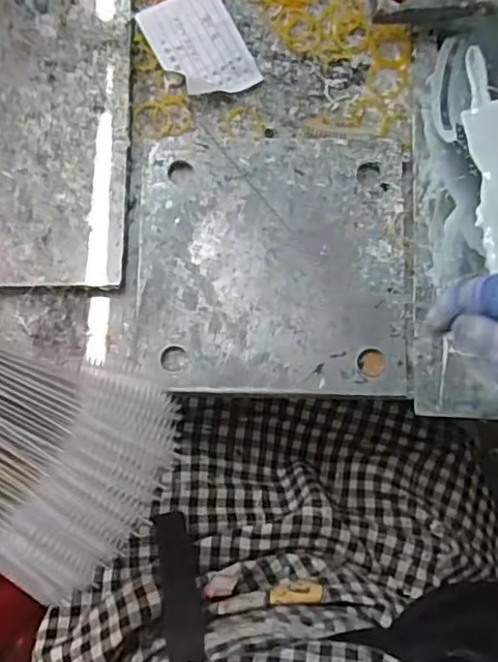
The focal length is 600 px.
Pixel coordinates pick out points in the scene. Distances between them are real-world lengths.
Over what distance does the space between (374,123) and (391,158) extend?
0.108 ft

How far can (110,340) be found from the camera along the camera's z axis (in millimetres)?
440

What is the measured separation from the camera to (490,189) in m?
0.450

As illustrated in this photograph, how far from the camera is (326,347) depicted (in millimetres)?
432

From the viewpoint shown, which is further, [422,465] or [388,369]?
[422,465]

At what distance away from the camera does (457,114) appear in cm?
45.8

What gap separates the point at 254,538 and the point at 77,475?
0.237 m

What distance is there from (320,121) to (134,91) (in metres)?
0.144

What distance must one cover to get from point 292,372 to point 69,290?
0.174 m

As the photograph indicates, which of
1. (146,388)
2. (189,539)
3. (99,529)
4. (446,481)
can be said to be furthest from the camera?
(446,481)

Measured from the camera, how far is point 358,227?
445mm

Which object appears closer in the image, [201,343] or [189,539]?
[201,343]

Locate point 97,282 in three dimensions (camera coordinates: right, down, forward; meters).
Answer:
(-0.109, -0.035, 0.435)

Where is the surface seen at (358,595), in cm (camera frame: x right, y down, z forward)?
(8.2, 19.8, 44.8)

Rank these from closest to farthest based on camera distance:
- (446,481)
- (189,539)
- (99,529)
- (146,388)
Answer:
(99,529), (146,388), (189,539), (446,481)

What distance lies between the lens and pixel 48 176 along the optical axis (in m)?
0.445

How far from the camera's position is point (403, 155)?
454 mm

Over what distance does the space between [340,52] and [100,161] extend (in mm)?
202

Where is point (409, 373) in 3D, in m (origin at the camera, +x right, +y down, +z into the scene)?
(0.114, 0.031, 0.431)

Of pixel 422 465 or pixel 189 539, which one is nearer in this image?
pixel 189 539

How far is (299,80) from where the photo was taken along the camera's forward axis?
0.469m

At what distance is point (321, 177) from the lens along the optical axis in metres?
0.450

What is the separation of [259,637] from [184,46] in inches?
17.07
